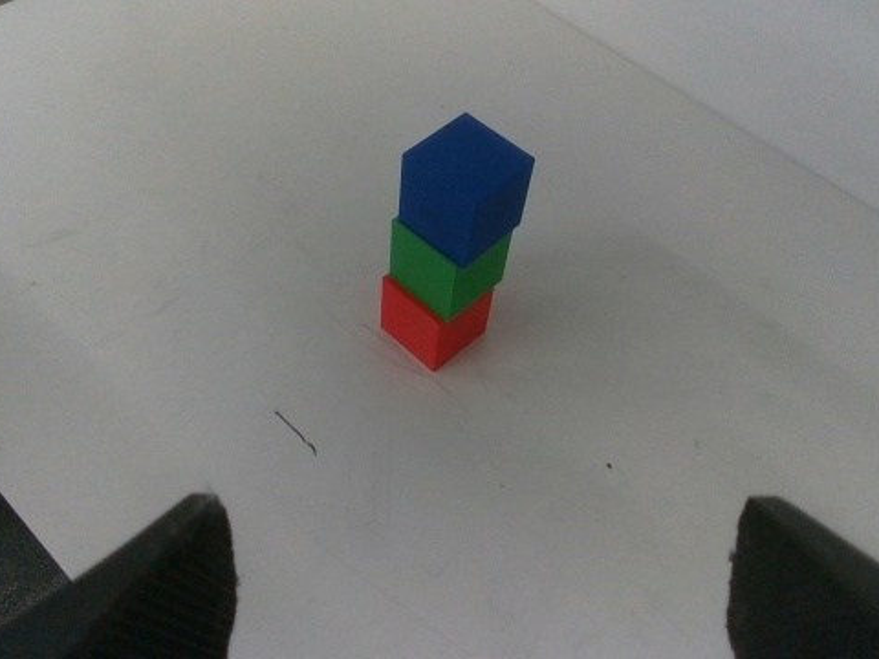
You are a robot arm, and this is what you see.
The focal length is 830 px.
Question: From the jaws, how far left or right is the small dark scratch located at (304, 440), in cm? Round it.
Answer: I'd say 9 cm to the left.

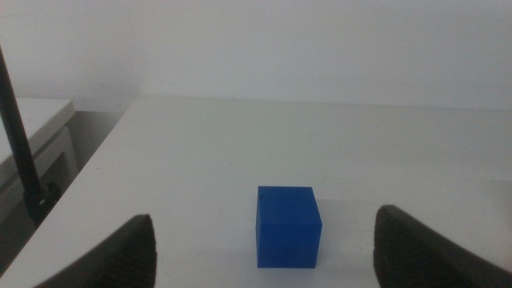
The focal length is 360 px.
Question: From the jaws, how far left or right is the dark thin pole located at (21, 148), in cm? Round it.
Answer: I'd say 28 cm to the left.

